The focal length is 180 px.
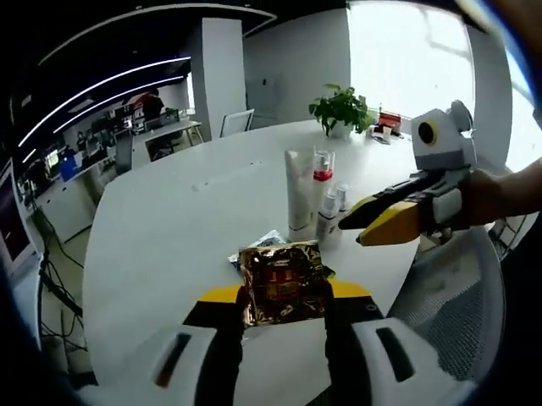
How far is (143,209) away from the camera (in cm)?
47.2

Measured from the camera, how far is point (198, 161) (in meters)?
0.769

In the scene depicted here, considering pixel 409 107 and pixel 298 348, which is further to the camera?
pixel 409 107

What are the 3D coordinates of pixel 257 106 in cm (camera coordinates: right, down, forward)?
(-34.5, -197.6, 332.4)

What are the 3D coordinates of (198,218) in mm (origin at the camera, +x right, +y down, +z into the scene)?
(-194, 41, 427)

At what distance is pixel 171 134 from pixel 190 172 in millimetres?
2813

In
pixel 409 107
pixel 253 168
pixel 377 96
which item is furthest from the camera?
pixel 377 96

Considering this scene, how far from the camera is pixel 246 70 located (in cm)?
304.9

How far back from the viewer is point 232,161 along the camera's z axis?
0.733m

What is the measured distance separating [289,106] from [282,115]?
0.769 feet

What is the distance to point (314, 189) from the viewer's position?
31.2cm

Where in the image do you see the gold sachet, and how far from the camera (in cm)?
(282, 282), 11.4 cm

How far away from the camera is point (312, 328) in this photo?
8.12 inches

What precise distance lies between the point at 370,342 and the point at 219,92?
10.086 feet

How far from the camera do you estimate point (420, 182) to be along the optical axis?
143 millimetres

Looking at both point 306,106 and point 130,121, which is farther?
point 130,121

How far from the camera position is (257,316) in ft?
0.343

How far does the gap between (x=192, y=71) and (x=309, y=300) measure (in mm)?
3461
